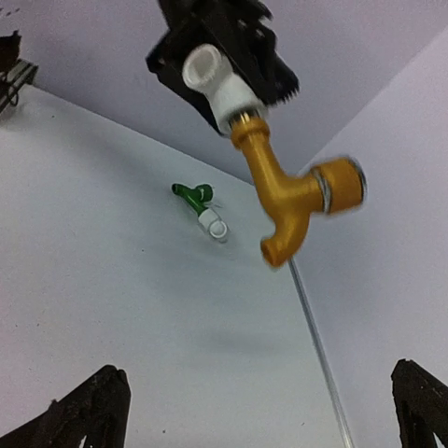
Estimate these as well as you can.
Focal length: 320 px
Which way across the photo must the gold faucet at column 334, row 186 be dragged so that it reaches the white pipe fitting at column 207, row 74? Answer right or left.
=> Left
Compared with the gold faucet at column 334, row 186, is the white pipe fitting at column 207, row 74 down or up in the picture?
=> Up
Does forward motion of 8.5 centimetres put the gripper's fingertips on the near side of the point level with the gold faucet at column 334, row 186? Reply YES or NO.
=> YES
